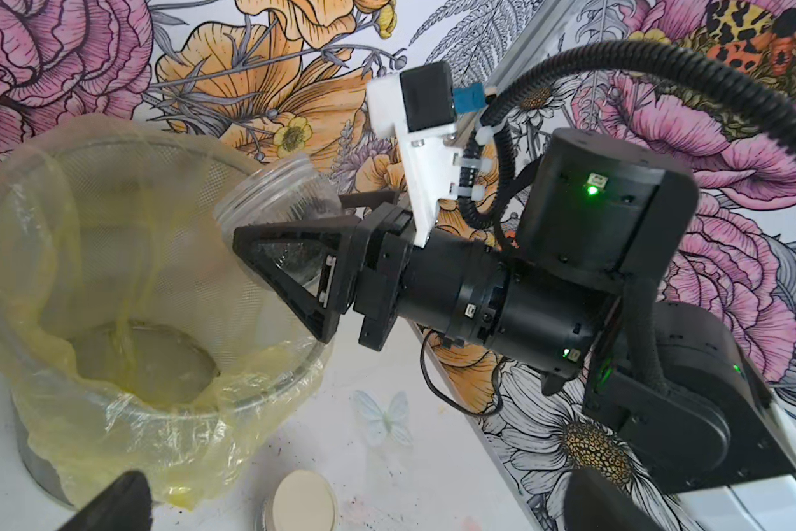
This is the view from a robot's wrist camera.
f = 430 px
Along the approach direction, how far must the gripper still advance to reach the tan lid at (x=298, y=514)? 225 millimeters
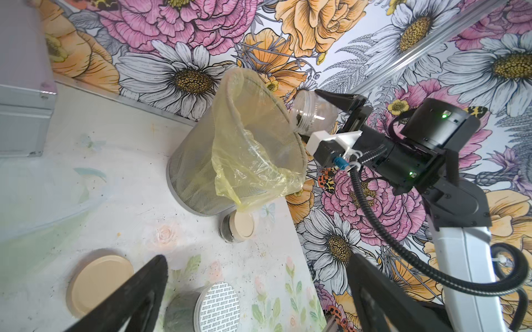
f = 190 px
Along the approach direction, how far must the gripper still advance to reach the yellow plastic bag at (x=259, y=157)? 205 millimeters
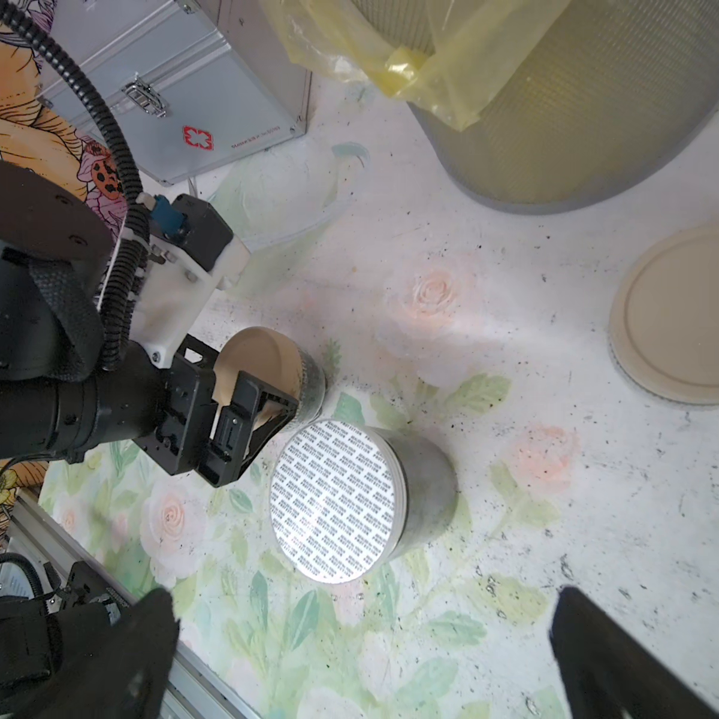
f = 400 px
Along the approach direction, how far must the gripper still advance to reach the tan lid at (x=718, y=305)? 128 millimeters
